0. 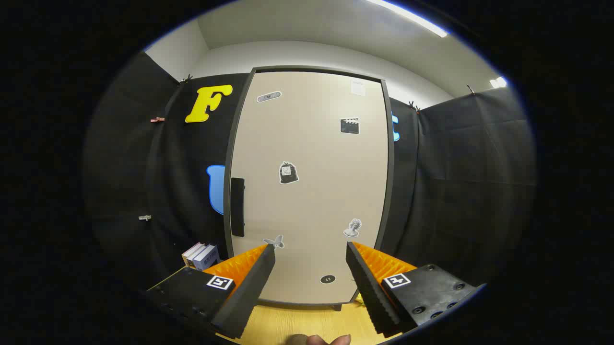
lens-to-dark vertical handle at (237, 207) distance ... 30.4cm.
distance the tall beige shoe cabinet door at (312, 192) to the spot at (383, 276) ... 24.8cm.
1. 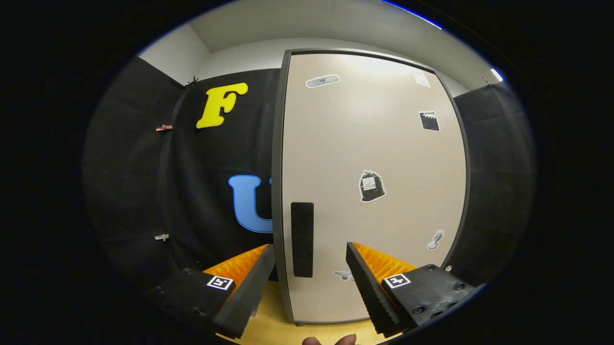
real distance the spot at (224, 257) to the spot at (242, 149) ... 60.3cm.
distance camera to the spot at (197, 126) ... 64.1cm.
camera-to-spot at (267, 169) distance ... 65.3cm.
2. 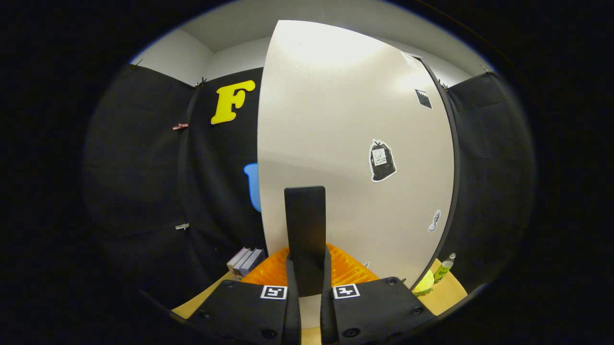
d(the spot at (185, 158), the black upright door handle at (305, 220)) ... 96.8cm.
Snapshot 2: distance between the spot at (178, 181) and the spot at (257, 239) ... 62.9cm.
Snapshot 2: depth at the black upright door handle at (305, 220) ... 11.8cm.
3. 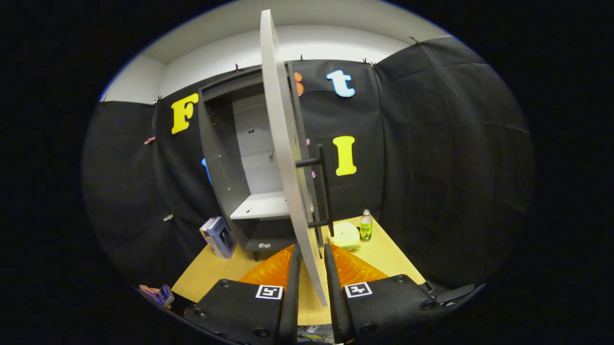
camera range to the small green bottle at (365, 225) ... 65.2cm.
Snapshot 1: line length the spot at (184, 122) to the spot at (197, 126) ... 13.0cm.
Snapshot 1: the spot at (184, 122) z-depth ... 63.1cm.
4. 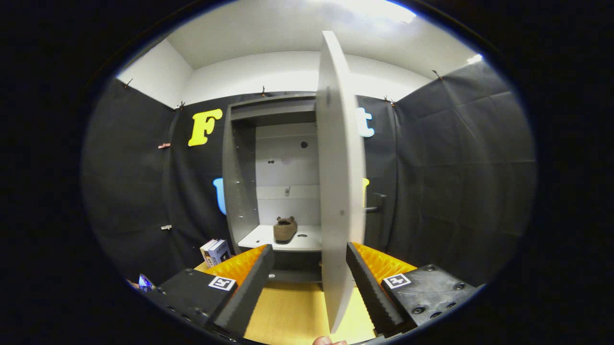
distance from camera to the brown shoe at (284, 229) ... 58.9cm.
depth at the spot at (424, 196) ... 81.2cm.
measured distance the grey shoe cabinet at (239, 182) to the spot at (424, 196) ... 104.7cm.
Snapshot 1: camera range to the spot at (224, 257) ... 59.5cm.
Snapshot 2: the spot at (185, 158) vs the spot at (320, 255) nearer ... The spot at (320, 255).
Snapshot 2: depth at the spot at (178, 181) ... 71.3cm.
